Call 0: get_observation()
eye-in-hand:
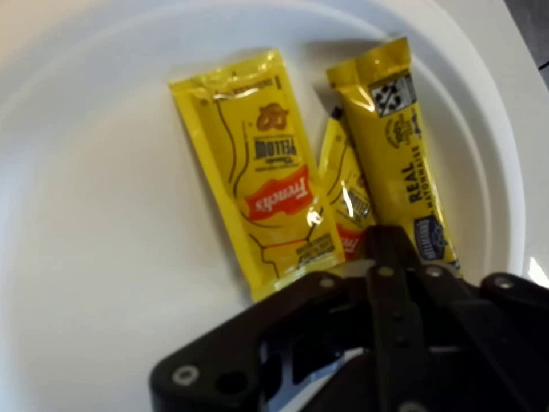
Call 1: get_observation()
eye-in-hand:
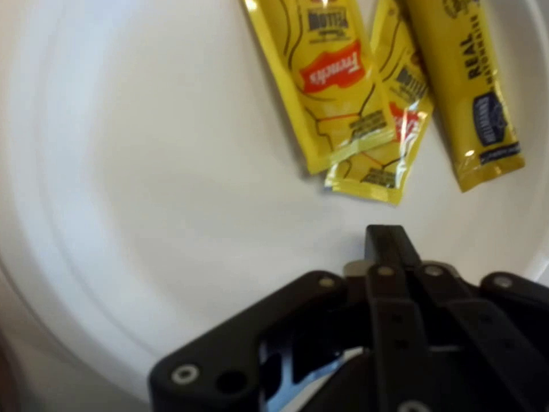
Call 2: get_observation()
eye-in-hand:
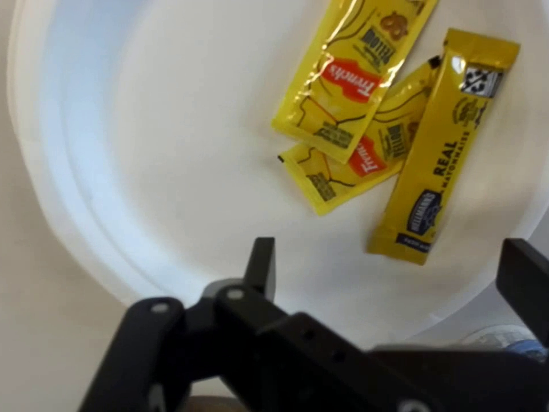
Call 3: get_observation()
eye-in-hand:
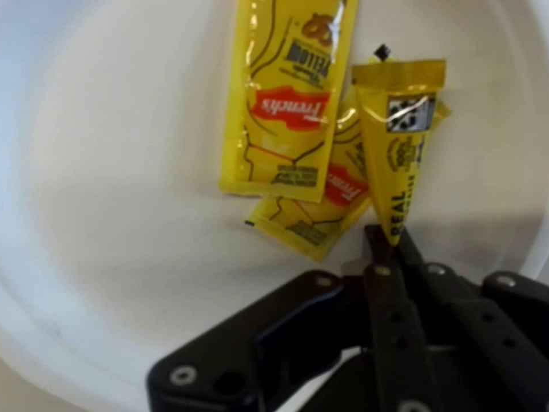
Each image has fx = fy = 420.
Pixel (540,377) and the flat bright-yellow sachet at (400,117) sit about 9cm from each other.
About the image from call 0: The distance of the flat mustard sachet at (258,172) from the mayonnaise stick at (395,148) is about 5cm.
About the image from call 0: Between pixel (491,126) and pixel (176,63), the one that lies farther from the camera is pixel (491,126).
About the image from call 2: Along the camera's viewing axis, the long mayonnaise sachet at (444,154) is 18cm out.
